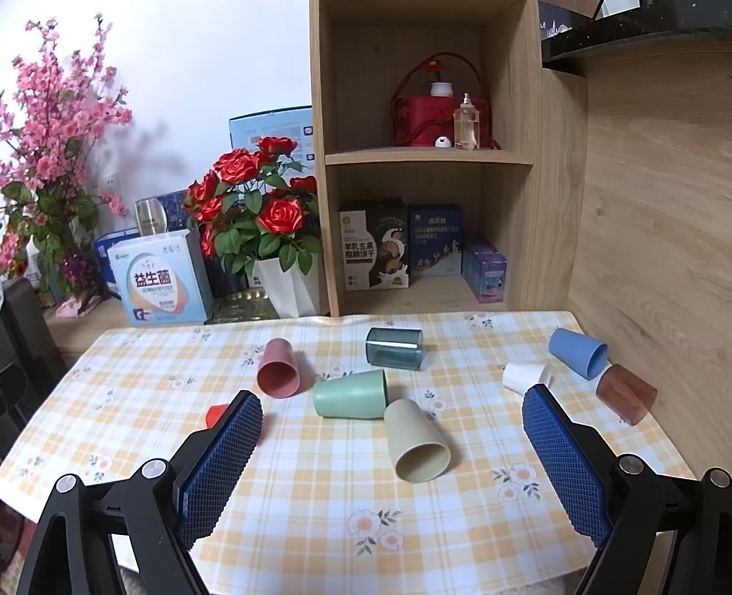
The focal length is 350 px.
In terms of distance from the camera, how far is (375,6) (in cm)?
60.9

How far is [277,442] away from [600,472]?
48.3 centimetres

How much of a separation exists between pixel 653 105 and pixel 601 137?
173 mm

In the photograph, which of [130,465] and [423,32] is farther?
[423,32]

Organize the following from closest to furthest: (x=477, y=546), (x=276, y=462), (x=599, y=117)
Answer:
(x=477, y=546)
(x=276, y=462)
(x=599, y=117)

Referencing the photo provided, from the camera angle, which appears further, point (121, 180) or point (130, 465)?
point (121, 180)

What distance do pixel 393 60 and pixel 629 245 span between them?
2.477 ft

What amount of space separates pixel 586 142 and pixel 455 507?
2.337 feet

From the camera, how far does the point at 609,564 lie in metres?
0.039

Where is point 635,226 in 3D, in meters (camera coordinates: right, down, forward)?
(0.465, -0.126, 0.474)

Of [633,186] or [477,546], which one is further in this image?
[633,186]

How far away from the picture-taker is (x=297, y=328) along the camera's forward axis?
752 mm

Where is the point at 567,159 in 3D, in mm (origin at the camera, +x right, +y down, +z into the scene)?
(409, -287, 601)

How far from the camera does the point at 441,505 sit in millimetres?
366

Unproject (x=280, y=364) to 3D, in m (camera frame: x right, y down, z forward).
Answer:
(-0.153, 0.118, 0.606)

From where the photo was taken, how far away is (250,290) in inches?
40.10

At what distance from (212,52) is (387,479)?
3.794 ft

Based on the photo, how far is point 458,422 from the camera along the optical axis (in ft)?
1.606

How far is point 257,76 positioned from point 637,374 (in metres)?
1.174

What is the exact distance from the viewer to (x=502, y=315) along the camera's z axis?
0.753 m

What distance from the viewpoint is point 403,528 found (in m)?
0.343

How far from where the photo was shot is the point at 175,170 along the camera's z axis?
967 millimetres

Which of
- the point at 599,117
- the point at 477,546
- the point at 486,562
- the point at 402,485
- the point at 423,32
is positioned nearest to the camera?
the point at 486,562
